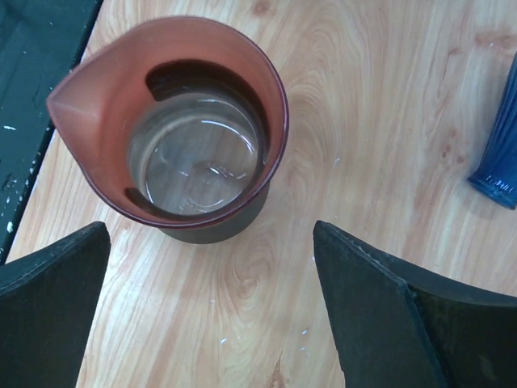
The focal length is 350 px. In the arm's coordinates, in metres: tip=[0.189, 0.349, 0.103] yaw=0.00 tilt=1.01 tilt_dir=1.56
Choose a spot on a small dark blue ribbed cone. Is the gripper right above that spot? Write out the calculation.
Small dark blue ribbed cone: at (516, 174)
Spot straight below the gripper: (202, 235)
Error right in the image ≈ 0.188 m
Error up in the image ≈ 0.035 m
Image right, in the arm's axes = (cos(yaw), sin(yaw)) = (cos(0.00), sin(0.00)) = (1.000, 0.000)
Image up, in the arm's axes = (-sin(yaw), cos(yaw)) = (0.000, 1.000)
Move = error right × image right + error up × image up = 0.188 × (1.000, 0.000) + 0.035 × (0.000, 1.000) = (0.188, 0.035) m
New position = tip + move = (0.189, 0.349) + (0.188, 0.035) = (0.377, 0.384) m
Distance to move = √(0.188² + 0.035²) = 0.191 m
Lined up (within 0.02 m)? 0.191 ≥ 0.02, so no
